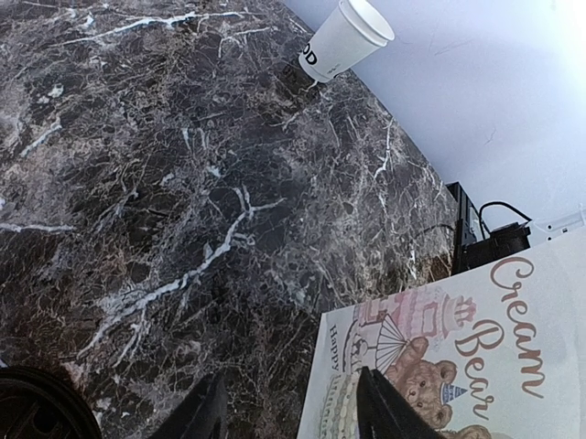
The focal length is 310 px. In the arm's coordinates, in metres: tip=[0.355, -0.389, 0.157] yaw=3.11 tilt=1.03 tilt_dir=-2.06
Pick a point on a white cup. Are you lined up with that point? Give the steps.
White cup: pixel (354, 31)
Spot straight below the gripper: (174, 370)
Gap right in the image: about 0.129 m
Gap up in the image: about 0.374 m
Image right, in the arm's axes = (cos(yaw), sin(yaw)) = (cos(3.11), sin(3.11)) = (-1.000, 0.032)
Image up, in the arm's axes = (-sin(yaw), cos(yaw)) = (-0.032, -1.000)
Move = gap right * image right + gap up * image up = 0.129 * (-1.000, 0.032) + 0.374 * (-0.032, -1.000) = (-0.141, -0.370) m
Target = tip + move = (0.355, -0.389) + (-0.141, -0.370) = (0.214, -0.759) m
Length of the move = sqrt((-0.141)^2 + (-0.370)^2) = 0.396 m
Lined up (within 0.02 m)? 0.396 >= 0.02, so no
